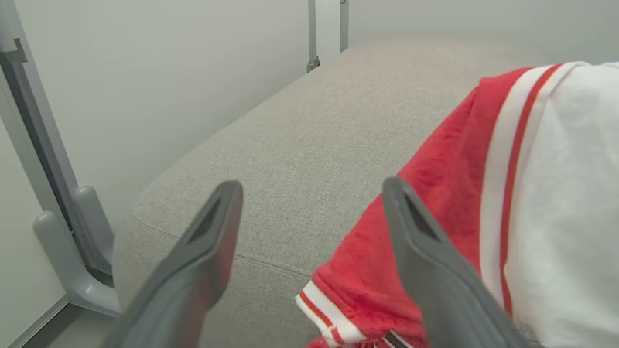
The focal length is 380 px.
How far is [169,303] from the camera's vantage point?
73 mm

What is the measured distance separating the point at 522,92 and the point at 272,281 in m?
0.269

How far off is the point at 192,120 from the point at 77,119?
304mm

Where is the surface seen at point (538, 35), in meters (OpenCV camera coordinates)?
(0.700, -0.424, 1.103)

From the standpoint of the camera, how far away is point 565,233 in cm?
13.8

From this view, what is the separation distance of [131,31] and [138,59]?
0.177 feet

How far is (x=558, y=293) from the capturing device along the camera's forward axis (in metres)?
0.136

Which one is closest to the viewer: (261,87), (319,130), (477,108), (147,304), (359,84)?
(147,304)

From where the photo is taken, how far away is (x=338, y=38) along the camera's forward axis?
1.477m

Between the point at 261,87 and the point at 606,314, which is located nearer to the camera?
the point at 606,314

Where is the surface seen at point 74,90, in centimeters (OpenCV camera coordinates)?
(-38.9, -14.0, 62.8)

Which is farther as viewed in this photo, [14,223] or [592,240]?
[14,223]

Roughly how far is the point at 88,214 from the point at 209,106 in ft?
1.316

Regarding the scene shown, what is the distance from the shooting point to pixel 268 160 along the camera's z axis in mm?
472

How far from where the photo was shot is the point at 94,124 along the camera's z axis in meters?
0.676

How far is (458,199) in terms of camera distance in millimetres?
167

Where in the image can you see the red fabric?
(439, 205)

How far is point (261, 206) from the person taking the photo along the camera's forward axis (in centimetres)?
40.5
